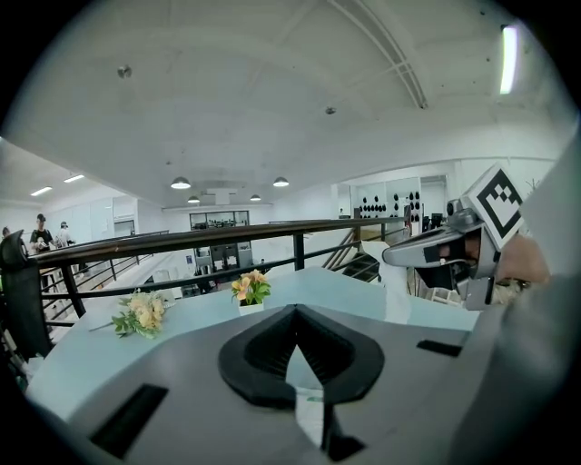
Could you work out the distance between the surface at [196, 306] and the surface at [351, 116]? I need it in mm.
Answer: 3922 mm
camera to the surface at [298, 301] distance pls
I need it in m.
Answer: 0.447 m
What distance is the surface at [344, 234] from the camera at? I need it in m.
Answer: 3.164 m
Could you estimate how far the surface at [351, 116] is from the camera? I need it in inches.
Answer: 93.9 in
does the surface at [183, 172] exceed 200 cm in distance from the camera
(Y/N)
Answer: Y
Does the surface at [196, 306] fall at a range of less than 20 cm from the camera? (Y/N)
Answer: N
